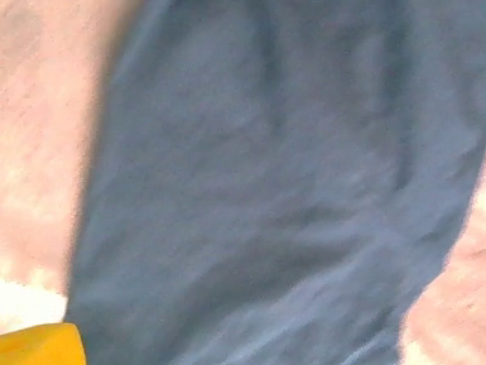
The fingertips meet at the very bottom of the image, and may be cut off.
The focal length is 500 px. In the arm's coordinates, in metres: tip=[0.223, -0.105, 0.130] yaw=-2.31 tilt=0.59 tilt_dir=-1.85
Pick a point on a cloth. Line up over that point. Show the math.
Cloth: pixel (346, 17)
Where the gripper would land: (136, 204)
Offset right in the picture ≈ 0.095 m
Offset up in the picture ≈ 0.073 m
Picture right, in the arm's axes = (cos(yaw), sin(yaw)) = (cos(-2.31), sin(-2.31)) = (-0.674, -0.739)
Picture up, in the arm's axes = (-sin(yaw), cos(yaw)) = (0.739, -0.674)
Move = offset right * picture right + offset up * picture up = 0.095 * (-0.674, -0.739) + 0.073 * (0.739, -0.674) = (-0.010, -0.119) m
Target = tip + move = (0.223, -0.105) + (-0.010, -0.119) = (0.213, -0.224) m
Length of the move = sqrt((-0.010)^2 + (-0.119)^2) = 0.119 m
Lined up to begin with (within 0.02 m)? 0.119 >= 0.02, so no
